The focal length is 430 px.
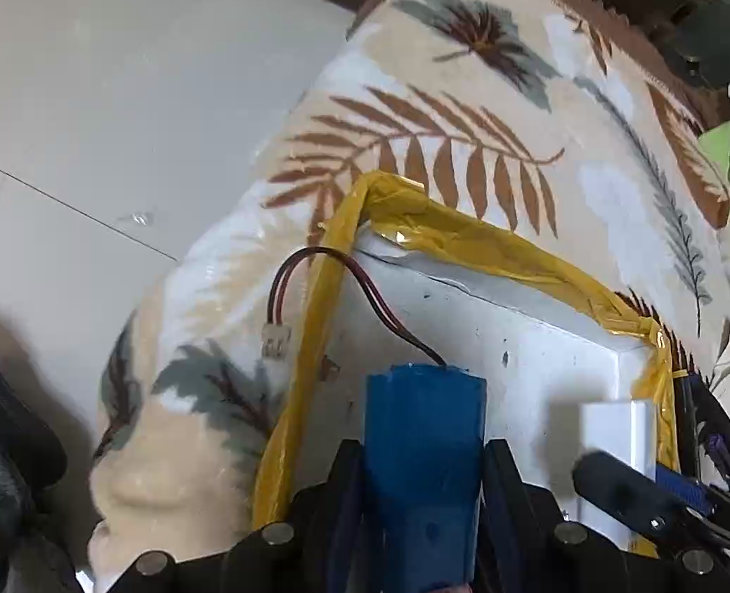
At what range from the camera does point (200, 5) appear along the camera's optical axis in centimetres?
78.4

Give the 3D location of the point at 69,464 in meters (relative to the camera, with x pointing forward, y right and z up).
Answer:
(0.443, -0.402, -0.205)

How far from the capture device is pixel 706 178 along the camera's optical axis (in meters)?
0.340

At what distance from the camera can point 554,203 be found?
0.782ft

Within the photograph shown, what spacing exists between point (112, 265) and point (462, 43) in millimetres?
531

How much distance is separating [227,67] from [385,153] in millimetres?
716

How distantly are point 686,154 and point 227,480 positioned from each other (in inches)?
19.15

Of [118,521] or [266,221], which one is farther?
[266,221]

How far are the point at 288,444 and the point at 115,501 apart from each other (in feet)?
0.328

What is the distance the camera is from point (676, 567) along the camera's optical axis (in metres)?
0.054

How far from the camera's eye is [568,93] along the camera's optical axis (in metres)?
0.295

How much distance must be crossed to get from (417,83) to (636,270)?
19.2 centimetres

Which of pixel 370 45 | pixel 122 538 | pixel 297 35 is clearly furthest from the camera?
pixel 297 35

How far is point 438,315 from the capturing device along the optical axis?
0.178m

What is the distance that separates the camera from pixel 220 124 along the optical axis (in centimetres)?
69.1

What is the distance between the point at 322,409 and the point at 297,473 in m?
0.024

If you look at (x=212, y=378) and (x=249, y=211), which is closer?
(x=212, y=378)

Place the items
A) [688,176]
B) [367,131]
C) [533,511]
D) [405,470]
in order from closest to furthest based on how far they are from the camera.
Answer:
[533,511] → [405,470] → [367,131] → [688,176]

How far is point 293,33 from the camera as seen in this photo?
83.7 cm

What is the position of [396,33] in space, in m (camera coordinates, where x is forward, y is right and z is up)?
(0.266, 0.016, 0.188)

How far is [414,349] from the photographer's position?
17.0cm

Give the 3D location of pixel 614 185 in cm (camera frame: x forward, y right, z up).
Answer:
(27.6, 18.1, 8.8)

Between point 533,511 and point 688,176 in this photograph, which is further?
point 688,176
